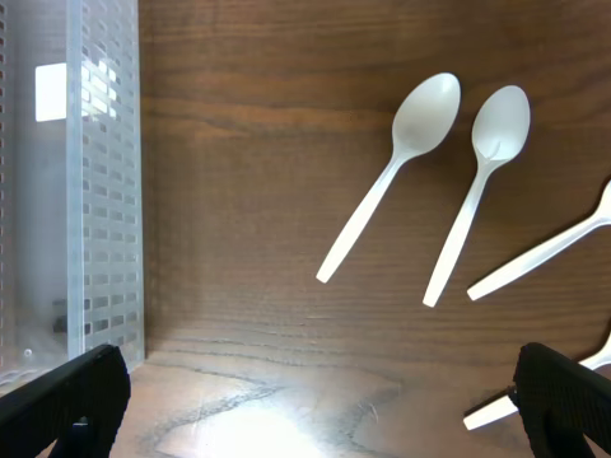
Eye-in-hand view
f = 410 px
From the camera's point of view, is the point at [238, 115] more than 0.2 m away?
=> yes
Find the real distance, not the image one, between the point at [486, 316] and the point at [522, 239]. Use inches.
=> 2.3 in
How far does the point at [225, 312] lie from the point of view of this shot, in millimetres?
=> 298 mm
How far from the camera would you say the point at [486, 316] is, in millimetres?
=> 279 mm
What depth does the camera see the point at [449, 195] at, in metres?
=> 0.289 m
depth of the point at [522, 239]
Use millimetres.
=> 281 mm
